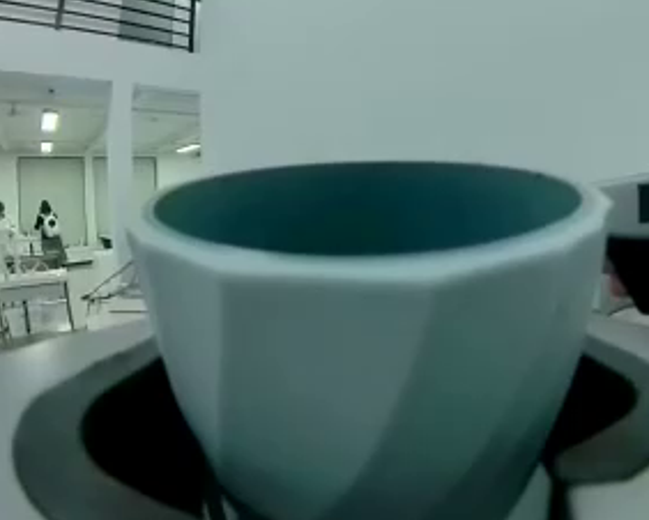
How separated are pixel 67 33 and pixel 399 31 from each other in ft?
10.473

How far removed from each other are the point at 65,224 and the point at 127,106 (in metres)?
5.344

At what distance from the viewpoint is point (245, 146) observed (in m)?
2.980

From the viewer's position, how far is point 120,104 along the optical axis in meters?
3.017

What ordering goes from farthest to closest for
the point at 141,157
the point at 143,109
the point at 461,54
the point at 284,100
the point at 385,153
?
1. the point at 141,157
2. the point at 143,109
3. the point at 284,100
4. the point at 385,153
5. the point at 461,54

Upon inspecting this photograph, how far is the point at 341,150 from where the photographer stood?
2.188 metres

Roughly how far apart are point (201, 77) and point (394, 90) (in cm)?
262.7

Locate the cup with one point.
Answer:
(362, 318)

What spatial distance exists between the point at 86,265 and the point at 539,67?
8435 millimetres

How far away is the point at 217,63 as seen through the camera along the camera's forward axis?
312.6cm

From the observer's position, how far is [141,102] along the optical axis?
3767 mm

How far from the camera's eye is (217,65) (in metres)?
3.134

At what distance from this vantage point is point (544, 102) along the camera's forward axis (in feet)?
4.172

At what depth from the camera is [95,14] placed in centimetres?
272.2

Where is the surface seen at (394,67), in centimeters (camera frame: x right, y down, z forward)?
(39.9, -108.9, 175.4)

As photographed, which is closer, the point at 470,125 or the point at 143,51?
the point at 470,125

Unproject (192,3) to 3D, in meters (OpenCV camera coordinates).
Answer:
(-1.715, -2.933, 3.303)

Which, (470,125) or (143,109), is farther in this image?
(143,109)
